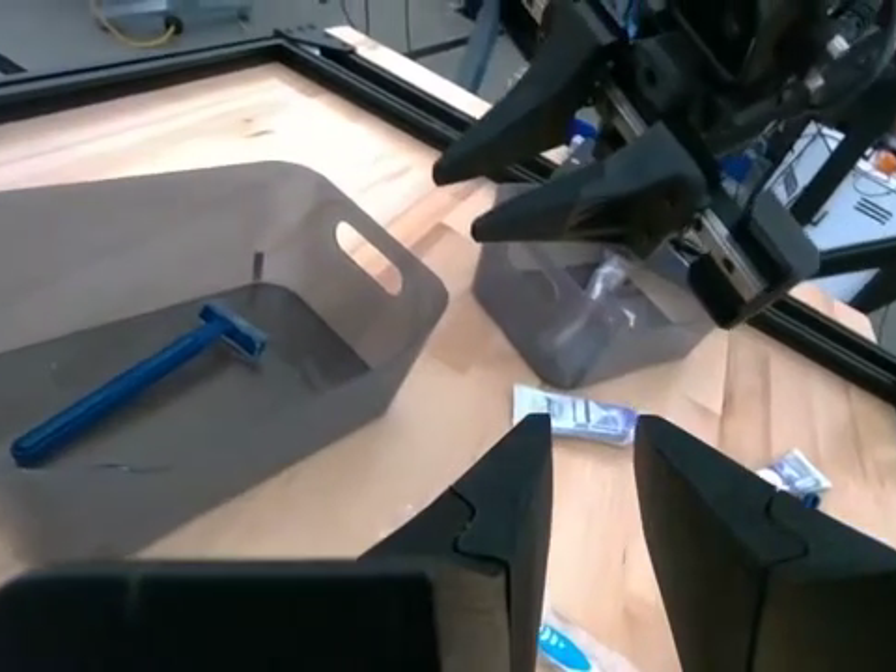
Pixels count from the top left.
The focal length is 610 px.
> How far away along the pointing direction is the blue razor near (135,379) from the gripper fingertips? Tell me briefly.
Something like 0.157 m.
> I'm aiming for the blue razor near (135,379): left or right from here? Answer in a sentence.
That's left.
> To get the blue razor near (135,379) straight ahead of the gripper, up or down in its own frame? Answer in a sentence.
Move the gripper down.
